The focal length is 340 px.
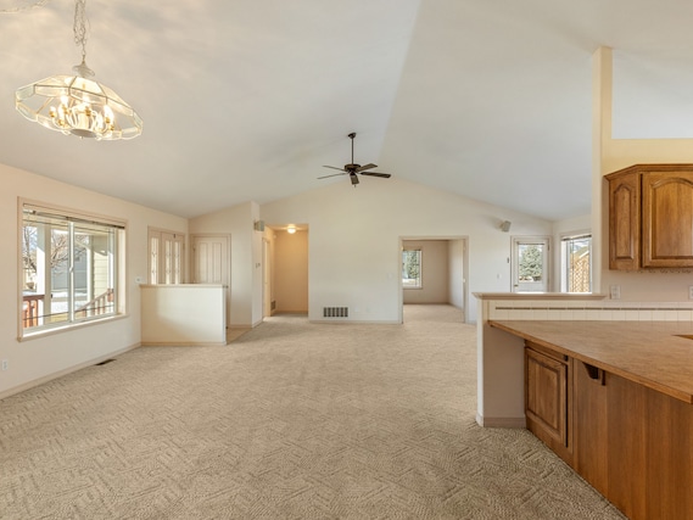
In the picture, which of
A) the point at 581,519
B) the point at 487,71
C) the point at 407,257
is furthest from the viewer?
the point at 407,257

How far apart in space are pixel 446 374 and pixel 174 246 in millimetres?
5691

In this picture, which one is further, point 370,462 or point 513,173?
point 513,173

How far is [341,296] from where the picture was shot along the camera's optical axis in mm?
7995

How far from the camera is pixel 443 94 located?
13.2 feet

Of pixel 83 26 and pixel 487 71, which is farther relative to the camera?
pixel 487 71

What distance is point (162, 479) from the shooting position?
2.14m

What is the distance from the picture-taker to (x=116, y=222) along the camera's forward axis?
5185 mm

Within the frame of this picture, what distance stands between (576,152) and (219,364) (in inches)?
220

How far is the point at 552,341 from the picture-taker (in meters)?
2.14

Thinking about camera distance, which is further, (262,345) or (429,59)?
(262,345)

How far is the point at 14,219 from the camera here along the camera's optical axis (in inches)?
141

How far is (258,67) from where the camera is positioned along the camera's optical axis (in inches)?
123

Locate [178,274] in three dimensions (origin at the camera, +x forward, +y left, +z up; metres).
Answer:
(7.04, 3.49, -0.30)

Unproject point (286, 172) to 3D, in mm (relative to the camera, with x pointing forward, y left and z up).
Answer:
(6307, 1108, 1617)

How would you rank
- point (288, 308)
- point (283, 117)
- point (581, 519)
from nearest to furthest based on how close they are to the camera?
point (581, 519) < point (283, 117) < point (288, 308)

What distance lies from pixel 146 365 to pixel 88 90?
13.0 feet

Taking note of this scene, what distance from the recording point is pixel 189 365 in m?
4.62

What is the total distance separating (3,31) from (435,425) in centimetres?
410

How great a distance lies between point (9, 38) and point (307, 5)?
1949mm

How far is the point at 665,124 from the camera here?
3614 millimetres

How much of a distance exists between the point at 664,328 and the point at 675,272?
1.91 ft

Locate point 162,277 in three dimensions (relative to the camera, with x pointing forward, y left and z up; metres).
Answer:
(6.49, 3.53, -0.33)
